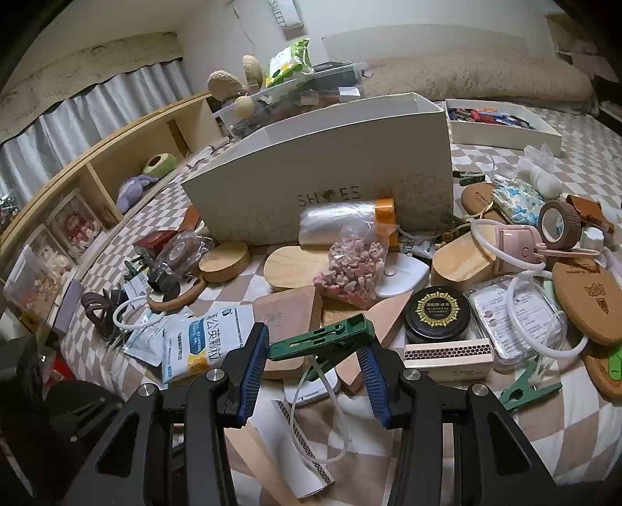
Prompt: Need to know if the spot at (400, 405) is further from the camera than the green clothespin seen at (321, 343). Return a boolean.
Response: false

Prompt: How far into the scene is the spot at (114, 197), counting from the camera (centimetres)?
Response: Somewhere near 71.8cm.

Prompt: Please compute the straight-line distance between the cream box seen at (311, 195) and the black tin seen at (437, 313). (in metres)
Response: 0.160m

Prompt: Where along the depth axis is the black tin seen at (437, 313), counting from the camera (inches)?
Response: 5.7in or so.

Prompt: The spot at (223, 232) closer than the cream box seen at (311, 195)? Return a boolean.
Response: false

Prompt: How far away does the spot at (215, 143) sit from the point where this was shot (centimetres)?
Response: Depth: 91.6cm.

